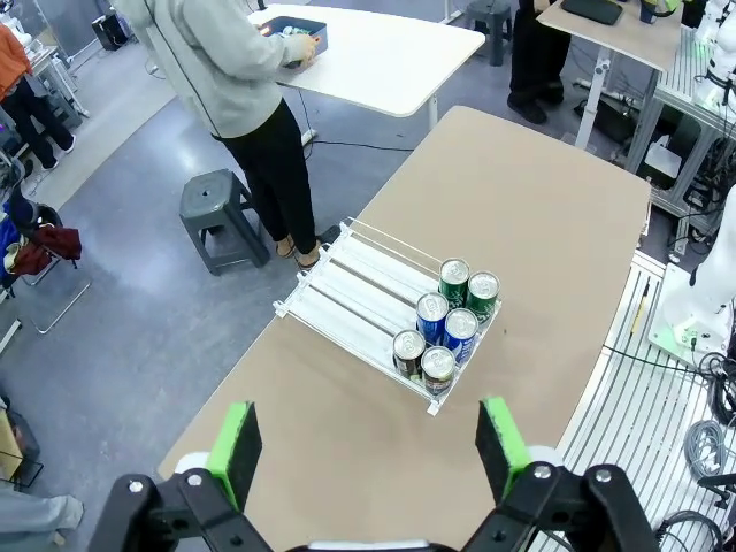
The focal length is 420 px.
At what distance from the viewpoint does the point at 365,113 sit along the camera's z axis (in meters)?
2.519

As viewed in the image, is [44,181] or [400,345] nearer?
[400,345]

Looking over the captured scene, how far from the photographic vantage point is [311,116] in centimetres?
255.6

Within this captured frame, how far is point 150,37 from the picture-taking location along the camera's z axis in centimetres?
85.2

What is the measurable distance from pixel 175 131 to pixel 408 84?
227.2cm

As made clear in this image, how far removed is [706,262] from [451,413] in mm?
639

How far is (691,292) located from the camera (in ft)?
2.388

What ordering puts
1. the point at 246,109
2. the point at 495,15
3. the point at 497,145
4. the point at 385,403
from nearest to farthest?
the point at 385,403 < the point at 497,145 < the point at 246,109 < the point at 495,15

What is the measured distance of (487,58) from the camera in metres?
2.765

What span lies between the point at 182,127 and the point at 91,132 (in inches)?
47.98

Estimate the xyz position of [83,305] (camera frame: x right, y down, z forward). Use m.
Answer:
(-1.697, 0.157, 2.041)

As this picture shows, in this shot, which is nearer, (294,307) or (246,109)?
(294,307)

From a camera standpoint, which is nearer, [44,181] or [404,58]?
[404,58]

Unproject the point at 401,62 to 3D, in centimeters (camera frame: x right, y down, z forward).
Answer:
(10.8, -72.4, 125.4)

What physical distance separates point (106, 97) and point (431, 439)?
174.75 inches

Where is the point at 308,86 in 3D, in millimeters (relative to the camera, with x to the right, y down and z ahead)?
(-199, -630, 1249)

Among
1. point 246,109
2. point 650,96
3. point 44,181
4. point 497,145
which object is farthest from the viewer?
point 44,181

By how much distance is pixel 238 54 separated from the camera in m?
0.886

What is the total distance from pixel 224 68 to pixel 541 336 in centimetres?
96.6

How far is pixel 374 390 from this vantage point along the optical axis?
2.414ft

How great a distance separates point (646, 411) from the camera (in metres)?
0.747

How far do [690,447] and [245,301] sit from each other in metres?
1.832

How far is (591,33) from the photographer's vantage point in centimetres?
127.6
